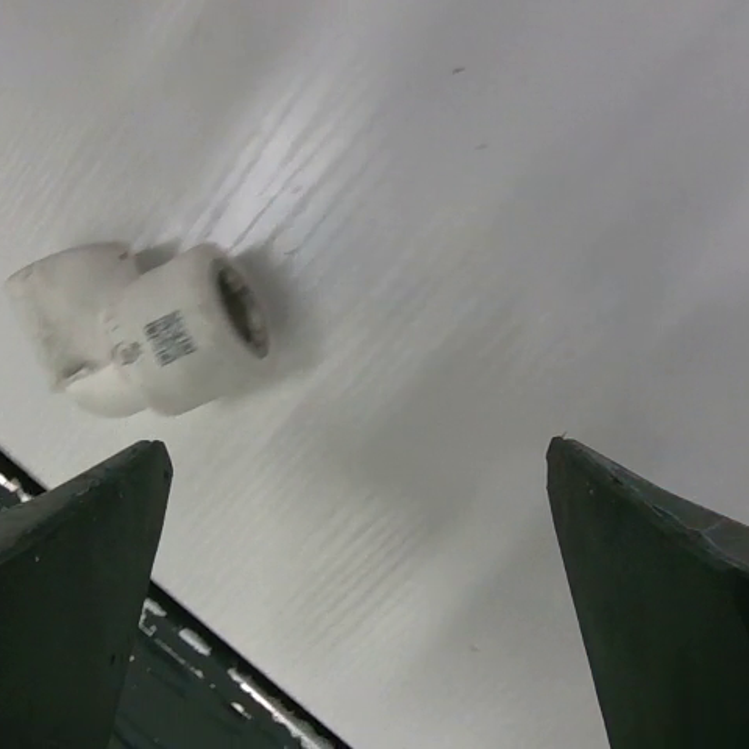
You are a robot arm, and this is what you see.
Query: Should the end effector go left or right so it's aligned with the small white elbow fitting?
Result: left
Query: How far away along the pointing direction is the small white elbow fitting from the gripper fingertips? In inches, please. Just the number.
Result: 1.0
